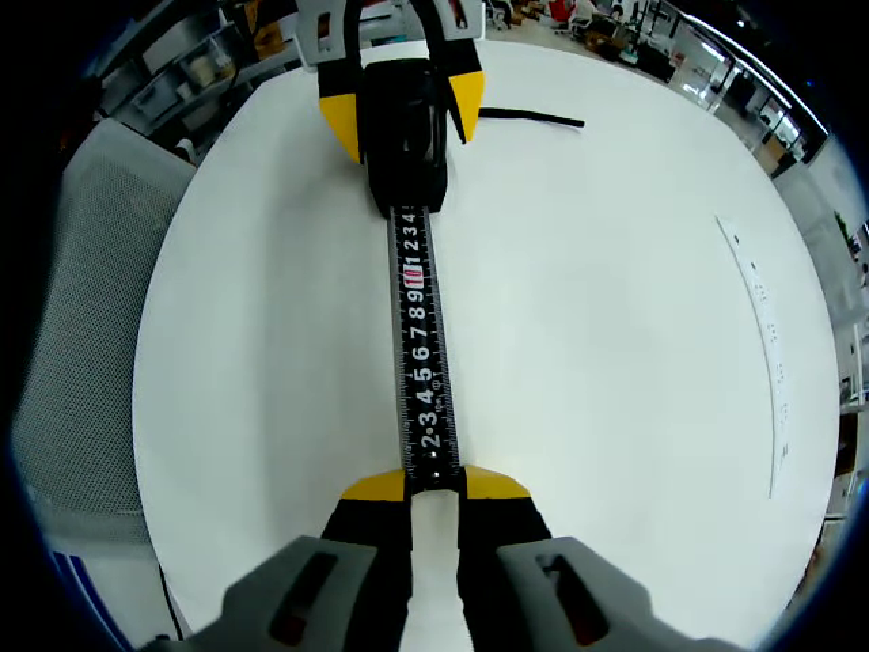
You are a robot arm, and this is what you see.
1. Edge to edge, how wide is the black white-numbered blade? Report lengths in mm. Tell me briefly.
Close to 21 mm.
